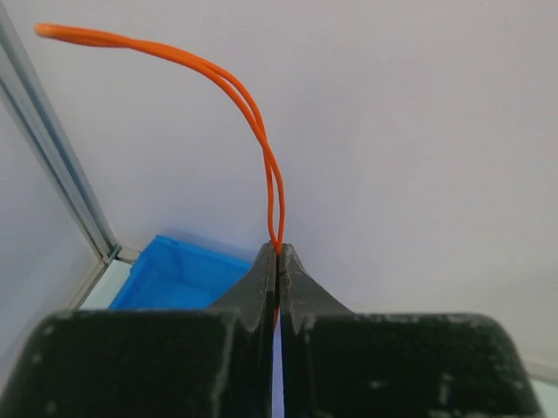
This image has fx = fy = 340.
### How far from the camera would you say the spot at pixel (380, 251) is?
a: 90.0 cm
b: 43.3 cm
b: 43.3 cm

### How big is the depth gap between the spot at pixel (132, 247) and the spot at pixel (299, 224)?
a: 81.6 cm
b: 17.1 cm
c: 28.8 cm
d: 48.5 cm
b: 17.1 cm

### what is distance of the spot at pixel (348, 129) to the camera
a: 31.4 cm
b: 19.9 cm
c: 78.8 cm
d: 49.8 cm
a: 31.4 cm

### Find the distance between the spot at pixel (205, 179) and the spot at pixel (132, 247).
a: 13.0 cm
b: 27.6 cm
b: 27.6 cm

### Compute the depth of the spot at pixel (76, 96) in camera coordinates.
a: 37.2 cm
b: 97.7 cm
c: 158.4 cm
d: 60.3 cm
a: 37.2 cm

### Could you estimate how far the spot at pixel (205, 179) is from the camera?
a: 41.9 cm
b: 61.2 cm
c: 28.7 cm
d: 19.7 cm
a: 41.9 cm

